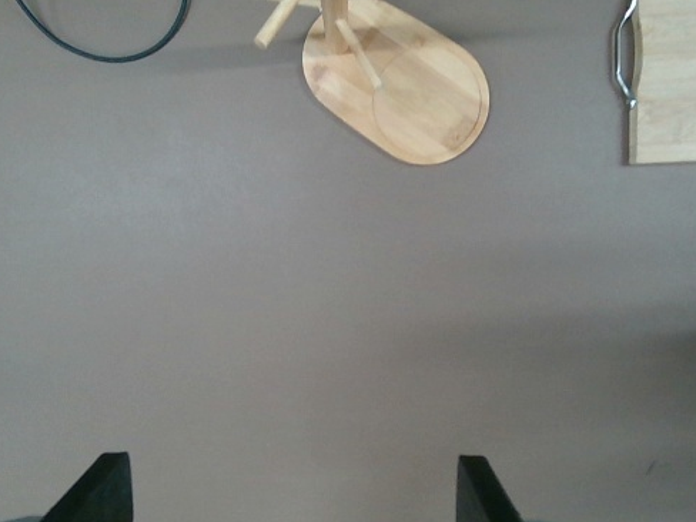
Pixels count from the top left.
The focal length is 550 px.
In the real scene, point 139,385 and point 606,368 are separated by 555 millimetres, point to point.
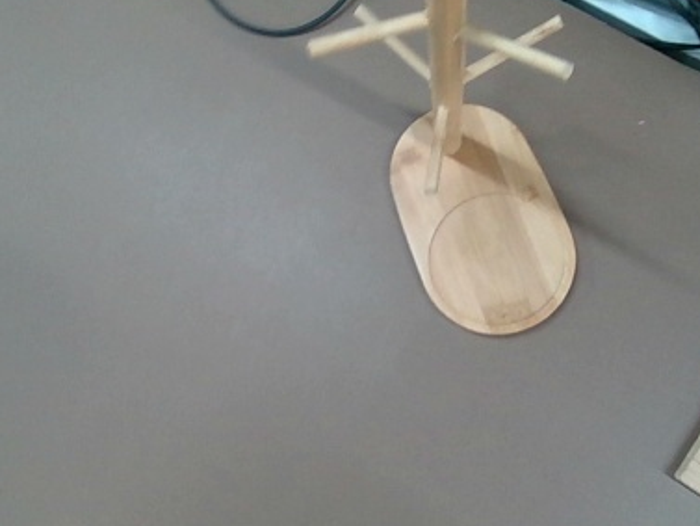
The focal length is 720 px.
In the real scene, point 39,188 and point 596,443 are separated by 584 millimetres, point to point.
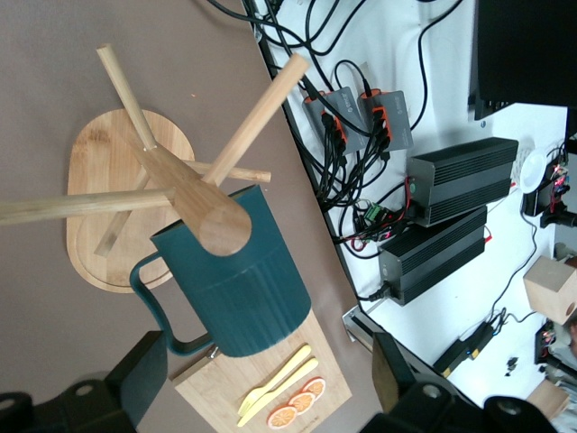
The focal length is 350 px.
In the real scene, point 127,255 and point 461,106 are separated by 618 millimetres, point to point.
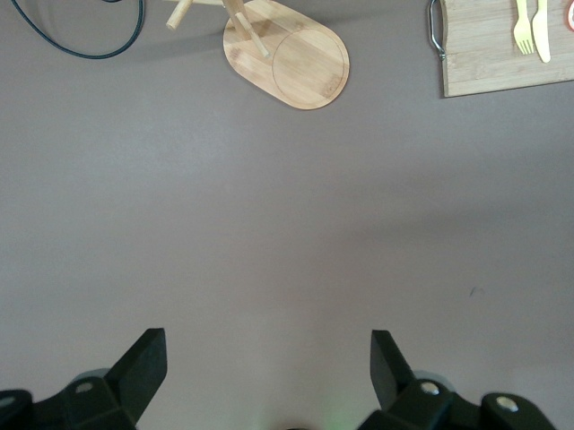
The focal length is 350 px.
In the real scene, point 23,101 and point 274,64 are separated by 442 millimetres, point to point.
